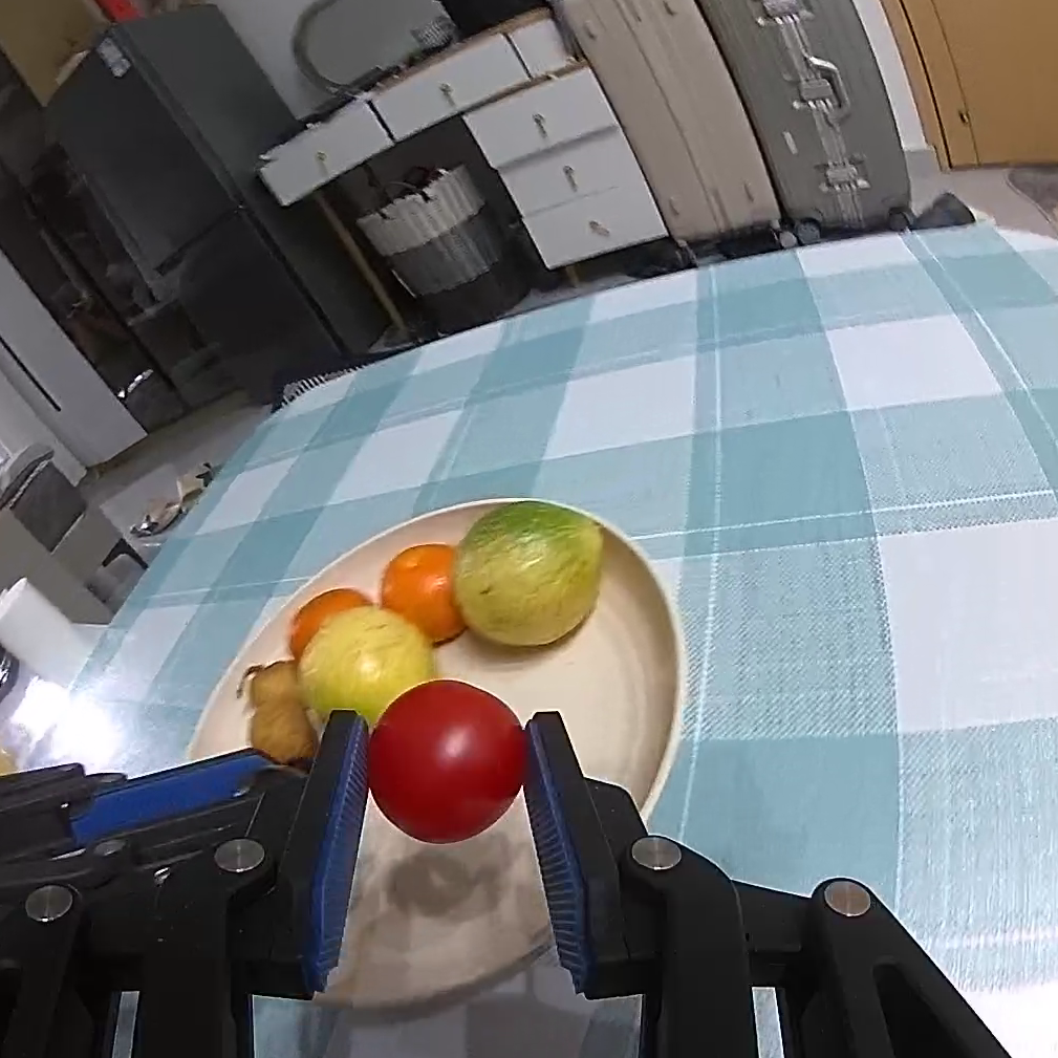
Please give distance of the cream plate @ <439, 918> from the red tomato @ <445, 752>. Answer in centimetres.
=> My estimate is 9.7 cm.
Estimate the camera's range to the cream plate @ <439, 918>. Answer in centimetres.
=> Close to 17.6 cm.
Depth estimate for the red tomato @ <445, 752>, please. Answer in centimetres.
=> I'd estimate 11.2 cm.
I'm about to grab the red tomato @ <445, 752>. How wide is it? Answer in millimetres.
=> Best guess: 29 mm.
